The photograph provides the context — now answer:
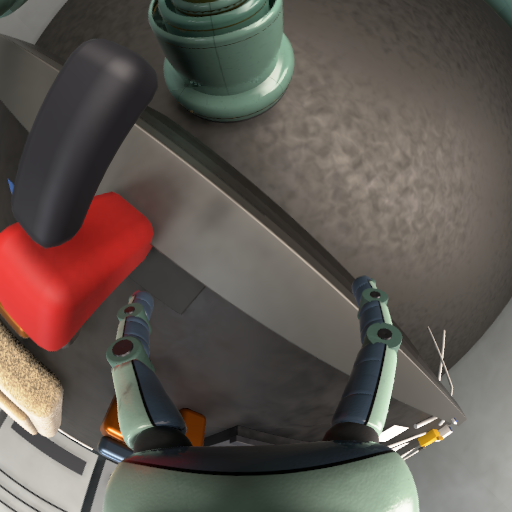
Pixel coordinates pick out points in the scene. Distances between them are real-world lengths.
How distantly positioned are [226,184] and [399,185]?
1.041 meters

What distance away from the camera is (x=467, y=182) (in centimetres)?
83.0

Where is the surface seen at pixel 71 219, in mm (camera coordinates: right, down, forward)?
(-53, -10, 47)

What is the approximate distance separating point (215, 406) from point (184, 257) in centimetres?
26.9

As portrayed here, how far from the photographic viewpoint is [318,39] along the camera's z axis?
0.599 meters

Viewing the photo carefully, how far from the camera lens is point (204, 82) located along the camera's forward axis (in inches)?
18.41

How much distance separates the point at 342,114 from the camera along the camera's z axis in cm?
74.6

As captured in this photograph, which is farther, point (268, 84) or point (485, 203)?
point (485, 203)

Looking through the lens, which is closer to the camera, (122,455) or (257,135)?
(122,455)

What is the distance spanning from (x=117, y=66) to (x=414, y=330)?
1776mm

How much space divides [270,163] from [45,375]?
96.9 cm

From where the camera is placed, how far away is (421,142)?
2.527 feet

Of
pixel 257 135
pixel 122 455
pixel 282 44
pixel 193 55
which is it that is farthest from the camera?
pixel 257 135

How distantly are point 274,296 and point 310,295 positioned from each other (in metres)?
0.026

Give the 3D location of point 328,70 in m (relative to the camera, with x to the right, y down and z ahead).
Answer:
(0.308, -0.788, 0.665)

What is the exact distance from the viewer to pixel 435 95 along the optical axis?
655 mm

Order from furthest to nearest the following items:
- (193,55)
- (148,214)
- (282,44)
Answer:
1. (282,44)
2. (193,55)
3. (148,214)

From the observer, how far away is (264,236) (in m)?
0.137

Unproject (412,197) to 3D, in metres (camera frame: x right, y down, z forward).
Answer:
(0.783, -0.293, 0.881)

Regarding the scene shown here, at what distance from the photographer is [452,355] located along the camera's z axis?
145.8cm

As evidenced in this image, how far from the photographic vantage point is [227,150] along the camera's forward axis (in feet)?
2.652

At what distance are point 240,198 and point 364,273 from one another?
106.4 cm

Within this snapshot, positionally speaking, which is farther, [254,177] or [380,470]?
[254,177]
